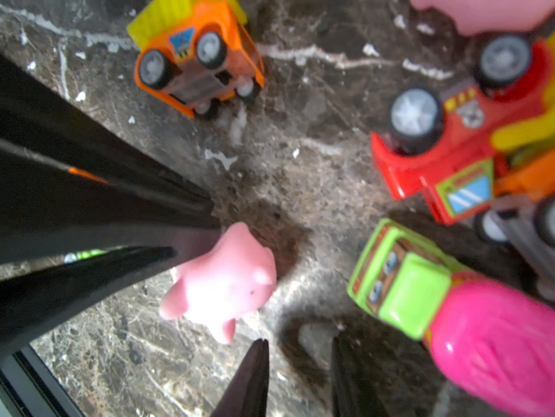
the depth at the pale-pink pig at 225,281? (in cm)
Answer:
It's 8.1 cm away.
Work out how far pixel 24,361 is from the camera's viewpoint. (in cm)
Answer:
It's about 18.1 cm away.
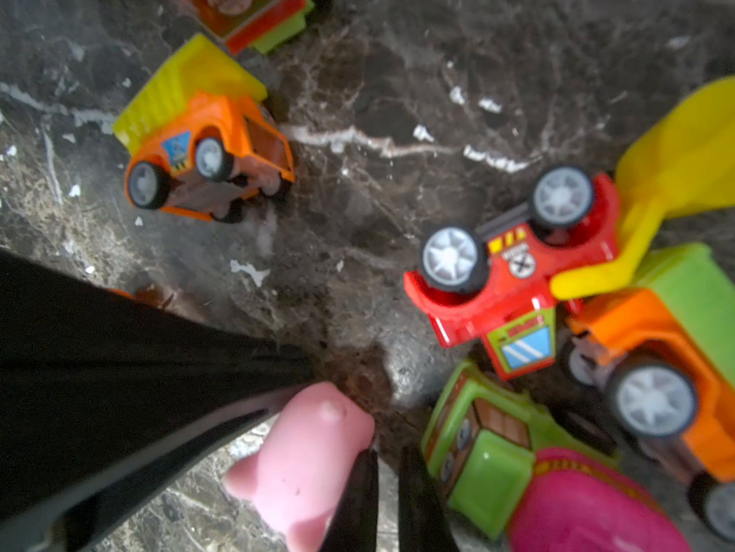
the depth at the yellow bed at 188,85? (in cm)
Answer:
It's 9.3 cm away.
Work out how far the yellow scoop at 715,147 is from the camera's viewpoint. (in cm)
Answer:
It's about 4.8 cm away.
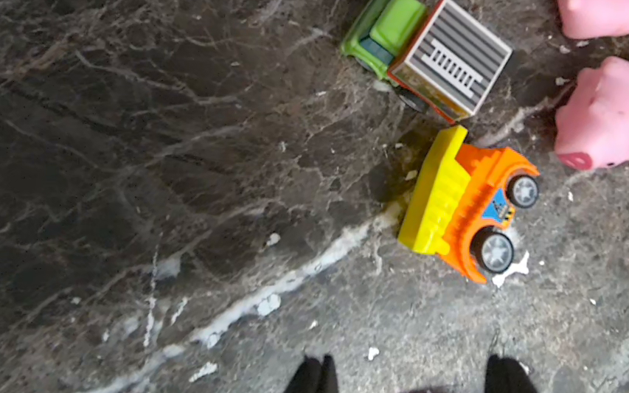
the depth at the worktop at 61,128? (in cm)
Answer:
It's 17.9 cm away.
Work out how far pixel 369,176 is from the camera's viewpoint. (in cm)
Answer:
It's about 18.9 cm away.
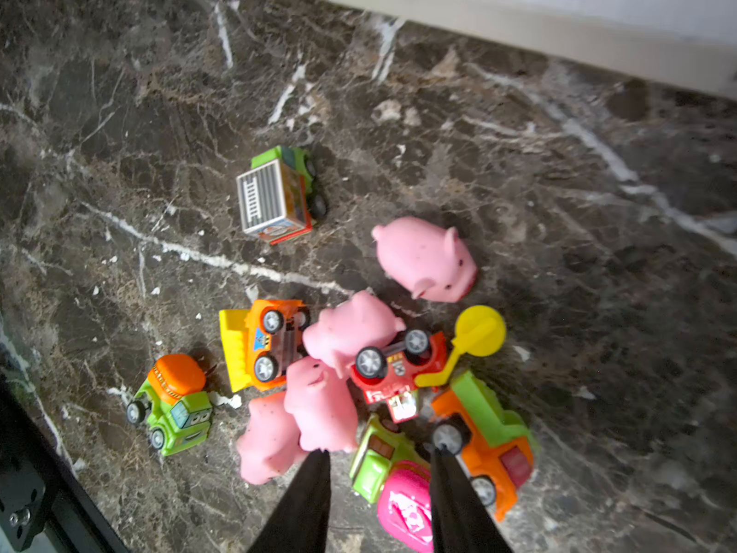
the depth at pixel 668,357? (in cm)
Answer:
It's 12.3 cm away.
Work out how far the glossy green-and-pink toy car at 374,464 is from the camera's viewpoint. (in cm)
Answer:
It's about 13.4 cm away.
